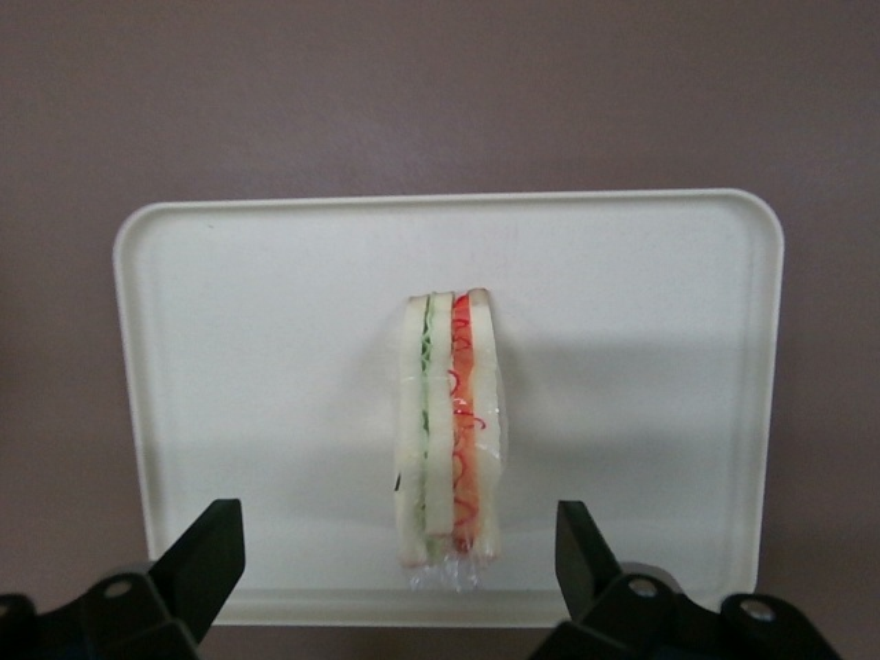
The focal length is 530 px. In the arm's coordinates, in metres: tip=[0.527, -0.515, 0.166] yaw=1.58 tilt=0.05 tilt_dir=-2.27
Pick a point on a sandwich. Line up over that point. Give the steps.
Sandwich: pixel (448, 440)
Going straight down, the gripper lands at: (424, 425)
Error right in the image ≈ 0.011 m
Error up in the image ≈ -0.006 m
Image right, in the arm's axes = (cos(yaw), sin(yaw)) = (cos(1.58), sin(1.58)) = (-0.009, 1.000)
Image up, in the arm's axes = (-sin(yaw), cos(yaw)) = (-1.000, -0.009)
Move = error right · image right + error up · image up = 0.011 · (-0.009, 1.000) + (-0.006) · (-1.000, -0.009) = (0.006, 0.011) m
Target = tip + move = (0.527, -0.515) + (0.006, 0.011) = (0.533, -0.504) m
Length of the move = √(0.006² + 0.011²) = 0.013 m
Lined up before the move (within 0.02 m)? 0.013 < 0.02, so yes
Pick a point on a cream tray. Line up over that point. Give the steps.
Cream tray: pixel (248, 370)
Going straight down, the gripper lands at: (424, 425)
Error right in the image ≈ -0.113 m
Error up in the image ≈ 0.011 m
Image right, in the arm's axes = (cos(yaw), sin(yaw)) = (cos(1.58), sin(1.58)) = (-0.009, 1.000)
Image up, in the arm's axes = (-sin(yaw), cos(yaw)) = (-1.000, -0.009)
Move = error right · image right + error up · image up = -0.113 · (-0.009, 1.000) + 0.011 · (-1.000, -0.009) = (-0.010, -0.113) m
Target = tip + move = (0.527, -0.515) + (-0.010, -0.113) = (0.517, -0.628) m
Length of the move = √((-0.010)² + (-0.113)²) = 0.113 m
Lined up before the move (within 0.02 m)? 0.113 ≥ 0.02, so no
